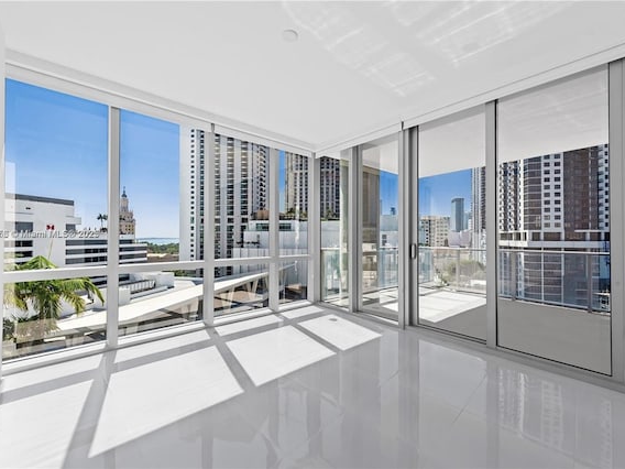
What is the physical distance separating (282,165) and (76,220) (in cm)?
289

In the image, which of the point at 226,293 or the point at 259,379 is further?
the point at 226,293

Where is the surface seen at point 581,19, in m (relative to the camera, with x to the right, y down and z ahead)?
(1.89, -1.51, 2.22)

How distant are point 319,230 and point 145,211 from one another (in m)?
2.72

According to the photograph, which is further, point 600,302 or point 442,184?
point 442,184

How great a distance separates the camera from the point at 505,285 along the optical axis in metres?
3.43

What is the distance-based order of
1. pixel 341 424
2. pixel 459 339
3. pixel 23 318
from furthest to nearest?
pixel 459 339, pixel 23 318, pixel 341 424

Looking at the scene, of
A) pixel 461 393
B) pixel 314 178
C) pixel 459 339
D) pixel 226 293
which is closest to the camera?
pixel 461 393

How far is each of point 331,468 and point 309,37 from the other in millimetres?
2859

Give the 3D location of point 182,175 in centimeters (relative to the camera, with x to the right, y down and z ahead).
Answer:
(-167, -75, 402)

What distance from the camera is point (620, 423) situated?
2.04 metres

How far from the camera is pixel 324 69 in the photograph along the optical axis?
113 inches

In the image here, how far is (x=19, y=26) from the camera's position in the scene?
2317 mm

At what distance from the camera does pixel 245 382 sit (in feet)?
8.54

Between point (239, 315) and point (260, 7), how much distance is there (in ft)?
12.2

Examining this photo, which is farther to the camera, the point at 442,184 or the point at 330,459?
the point at 442,184

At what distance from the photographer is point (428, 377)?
2.71 m

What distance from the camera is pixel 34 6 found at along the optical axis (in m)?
2.11

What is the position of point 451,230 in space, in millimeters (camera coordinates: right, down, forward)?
(1653, -45, 3742)

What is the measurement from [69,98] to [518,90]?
4414 mm

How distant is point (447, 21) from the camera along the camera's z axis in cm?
225

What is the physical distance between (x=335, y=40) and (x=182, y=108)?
2074mm

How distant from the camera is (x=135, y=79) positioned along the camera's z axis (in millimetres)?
3063
